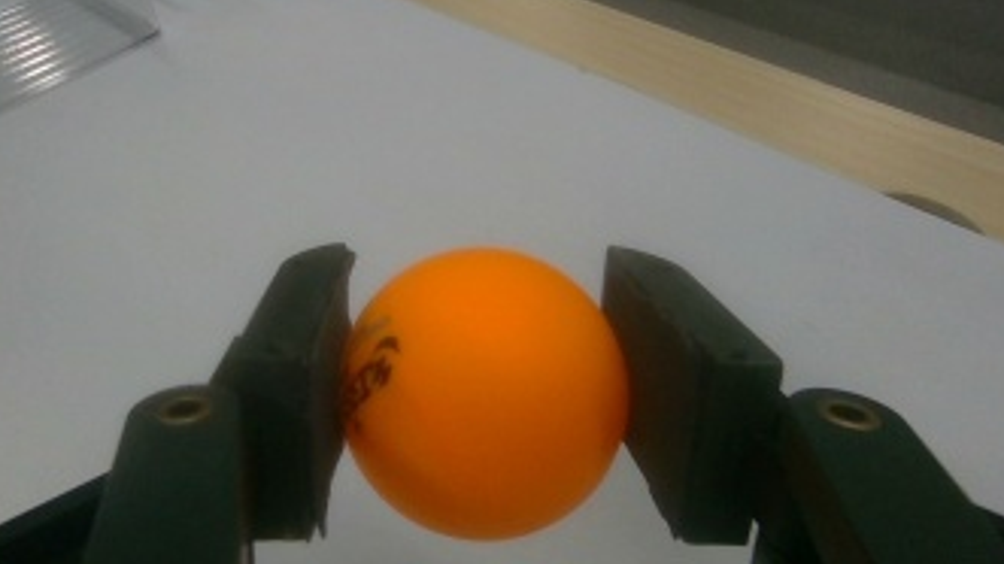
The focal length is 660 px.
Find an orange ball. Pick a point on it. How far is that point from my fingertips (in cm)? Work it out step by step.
Where the fingertips would meet: at (466, 289), depth ≈ 11.2 cm
Orange ball: at (483, 395), depth ≈ 7.4 cm
Ahead = object depth − fingertip depth = 7.4 − 11.2 = -3.8 cm
Right of the fingertips ≈ -0.1 cm
Down from the fingertips ≈ 1.0 cm
Distance = √(ahead² + right² + down²) = √((-3.8)² + (-0.1)² + 1.0²) = 3.9 cm
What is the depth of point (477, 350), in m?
0.076
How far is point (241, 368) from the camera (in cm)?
7.2
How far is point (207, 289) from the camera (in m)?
0.232
